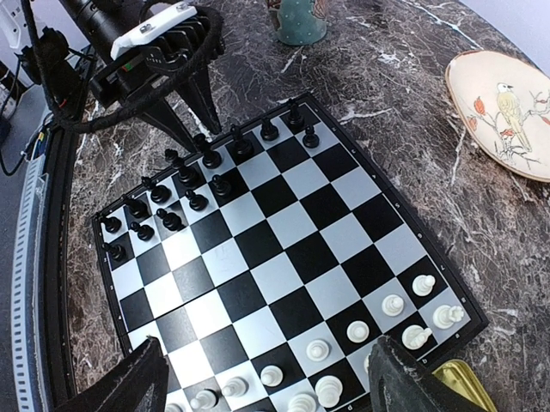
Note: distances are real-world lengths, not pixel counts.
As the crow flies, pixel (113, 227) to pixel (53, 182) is 0.193 m.
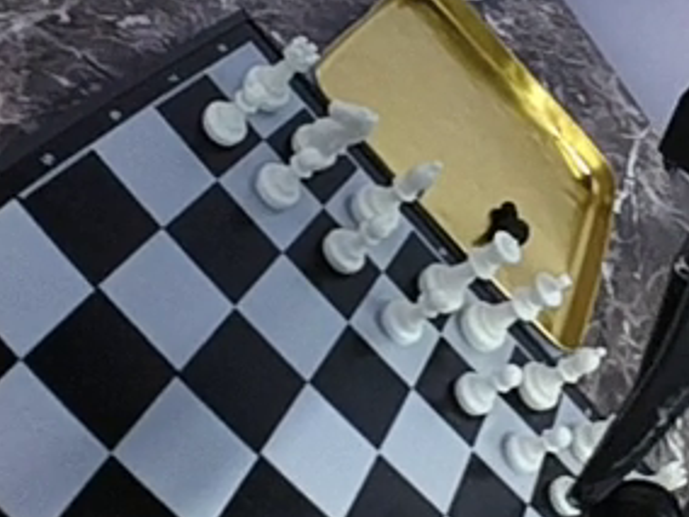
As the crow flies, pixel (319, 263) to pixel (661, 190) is 0.375 m.
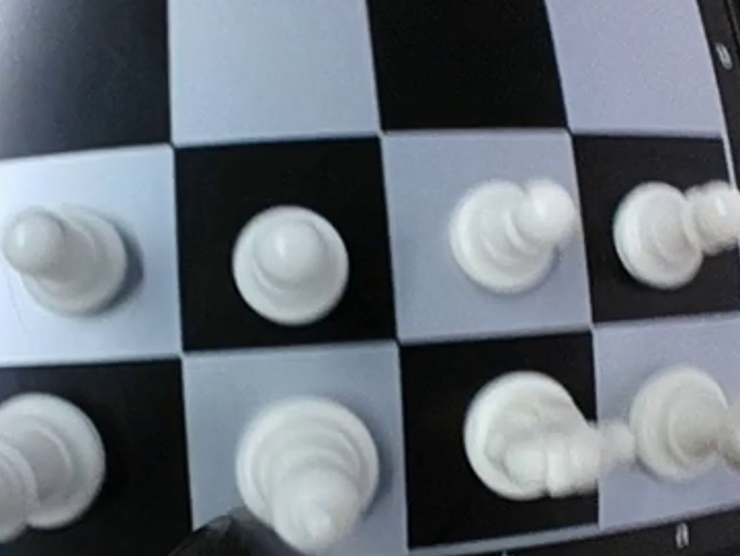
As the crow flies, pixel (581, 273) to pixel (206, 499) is 0.067 m.
